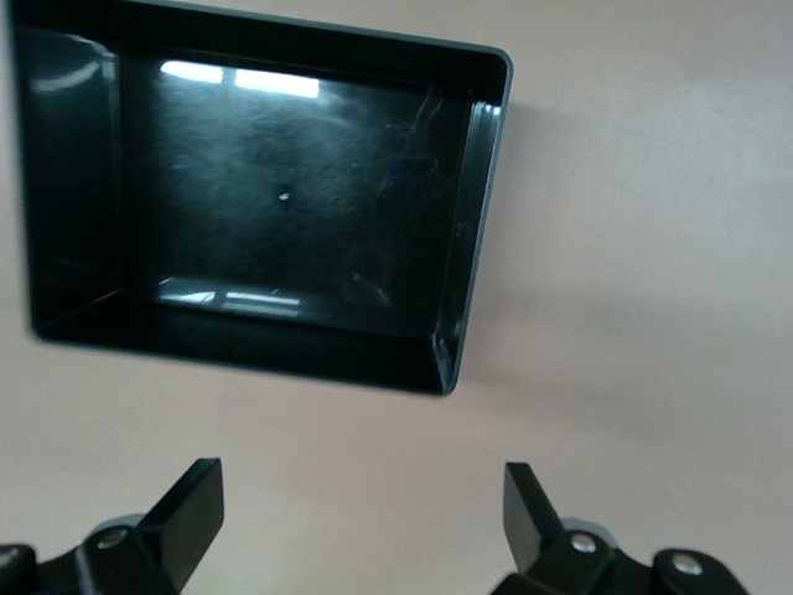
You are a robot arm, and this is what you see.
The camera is 43cm above the table.
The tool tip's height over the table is 28cm.
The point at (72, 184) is 4cm above the table.
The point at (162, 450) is 0cm above the table.
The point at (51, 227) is 7cm above the table.
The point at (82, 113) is 3cm above the table.
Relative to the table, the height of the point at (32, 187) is 8cm.
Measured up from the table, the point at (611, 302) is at 0cm.
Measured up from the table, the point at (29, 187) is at 8cm.
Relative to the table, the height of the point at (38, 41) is 6cm.
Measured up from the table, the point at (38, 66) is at 6cm.
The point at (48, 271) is 7cm above the table.
